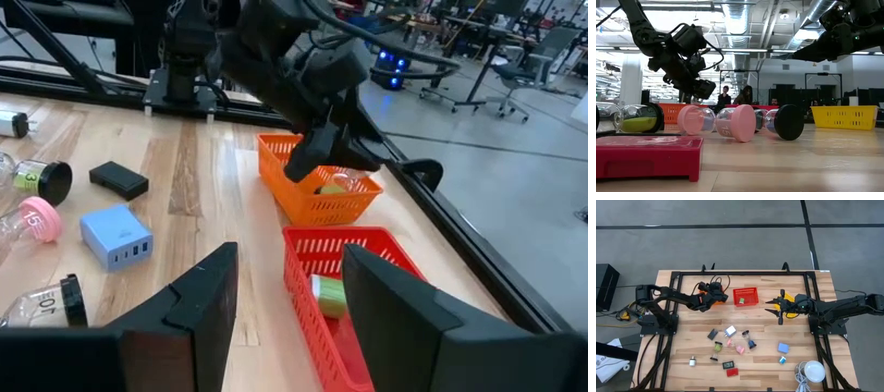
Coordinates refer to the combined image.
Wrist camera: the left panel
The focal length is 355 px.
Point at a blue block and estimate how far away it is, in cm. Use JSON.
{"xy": [117, 239], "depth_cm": 31.5}
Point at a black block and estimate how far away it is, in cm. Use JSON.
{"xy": [117, 180], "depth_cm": 41.0}
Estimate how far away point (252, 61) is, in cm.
34.7
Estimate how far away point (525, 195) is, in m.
2.90
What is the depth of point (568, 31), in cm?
431.9
